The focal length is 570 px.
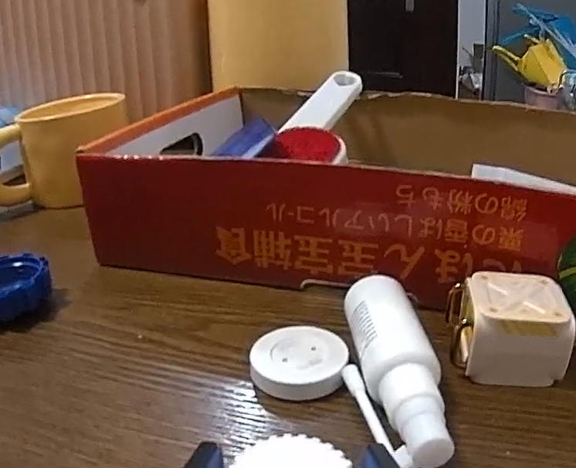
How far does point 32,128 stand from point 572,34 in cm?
252.7

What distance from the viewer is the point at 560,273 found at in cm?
24.1

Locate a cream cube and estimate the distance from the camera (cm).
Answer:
[519,336], 20.8 cm

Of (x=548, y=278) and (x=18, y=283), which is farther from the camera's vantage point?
(x=18, y=283)

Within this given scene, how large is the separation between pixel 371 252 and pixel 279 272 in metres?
0.050

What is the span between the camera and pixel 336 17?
0.530m

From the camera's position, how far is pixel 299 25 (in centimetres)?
51.3

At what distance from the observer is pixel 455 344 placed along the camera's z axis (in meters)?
0.227

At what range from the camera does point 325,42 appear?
53.0cm

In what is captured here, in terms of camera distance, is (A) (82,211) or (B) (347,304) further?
(A) (82,211)

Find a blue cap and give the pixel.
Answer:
(5, 289)

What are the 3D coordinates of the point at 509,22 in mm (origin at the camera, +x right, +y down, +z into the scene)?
(1103, -1104, 2630)

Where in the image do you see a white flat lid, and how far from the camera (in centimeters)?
(299, 363), 22.4 centimeters

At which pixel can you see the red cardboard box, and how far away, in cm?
[391, 235], 26.3 cm

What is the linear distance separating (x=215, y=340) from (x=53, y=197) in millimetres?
250

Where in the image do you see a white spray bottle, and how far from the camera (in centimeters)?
(395, 359), 19.7 centimeters

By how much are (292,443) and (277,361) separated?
8.9 centimetres

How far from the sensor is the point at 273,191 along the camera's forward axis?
0.273 meters

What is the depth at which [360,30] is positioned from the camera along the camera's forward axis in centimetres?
449.7

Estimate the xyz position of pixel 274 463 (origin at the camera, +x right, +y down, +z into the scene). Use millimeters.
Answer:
(-3, 55, 132)

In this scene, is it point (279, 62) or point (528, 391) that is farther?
point (279, 62)

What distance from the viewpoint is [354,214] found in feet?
0.867
